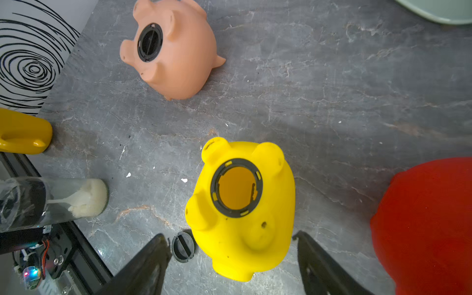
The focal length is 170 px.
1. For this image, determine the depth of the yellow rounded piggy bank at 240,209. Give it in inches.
5.2
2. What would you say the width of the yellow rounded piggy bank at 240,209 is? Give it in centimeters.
8.8
